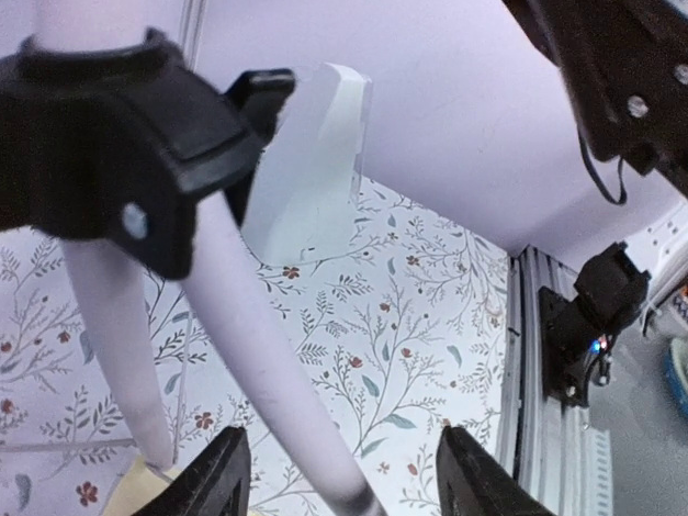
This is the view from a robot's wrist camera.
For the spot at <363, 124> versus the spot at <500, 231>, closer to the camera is the spot at <363, 124>.
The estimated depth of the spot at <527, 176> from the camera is 55.1 cm.
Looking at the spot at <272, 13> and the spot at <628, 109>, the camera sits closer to the spot at <628, 109>.
